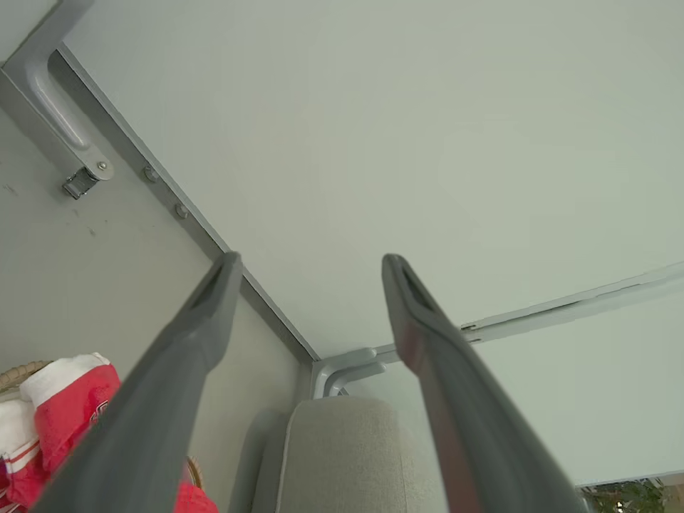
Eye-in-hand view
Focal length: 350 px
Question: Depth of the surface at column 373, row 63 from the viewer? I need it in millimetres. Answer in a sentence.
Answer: Seen from the camera, the surface at column 373, row 63 lies at a depth of 529mm.

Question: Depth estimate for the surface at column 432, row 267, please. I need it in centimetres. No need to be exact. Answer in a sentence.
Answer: The depth of the surface at column 432, row 267 is 78cm.

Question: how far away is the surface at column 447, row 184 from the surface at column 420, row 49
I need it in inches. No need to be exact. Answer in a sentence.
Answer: The Euclidean distance from the surface at column 420, row 49 to the surface at column 447, row 184 measures 9in.

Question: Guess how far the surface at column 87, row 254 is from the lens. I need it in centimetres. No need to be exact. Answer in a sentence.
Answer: Seen from the camera, the surface at column 87, row 254 lies at a depth of 52cm.

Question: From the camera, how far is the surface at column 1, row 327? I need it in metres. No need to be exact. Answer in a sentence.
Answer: The estimated depth of the surface at column 1, row 327 from the camera is 0.38m.

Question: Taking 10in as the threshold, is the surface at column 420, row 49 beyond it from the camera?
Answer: Yes

